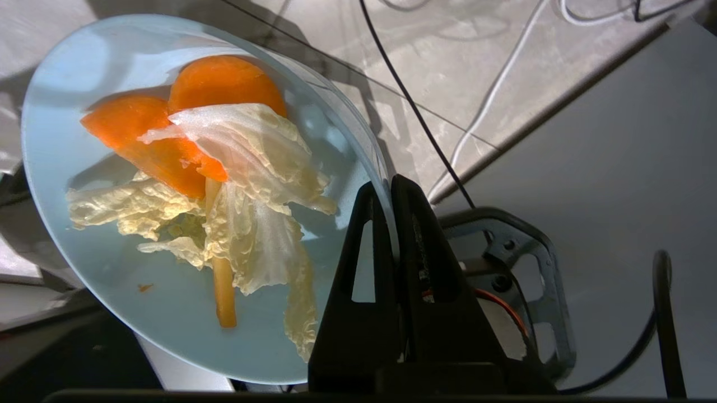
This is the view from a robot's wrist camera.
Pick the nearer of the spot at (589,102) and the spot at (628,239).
It looks like the spot at (628,239) is nearer.
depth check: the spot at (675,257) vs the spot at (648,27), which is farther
The spot at (648,27) is deeper.
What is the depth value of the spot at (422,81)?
Depth: 0.642 m.
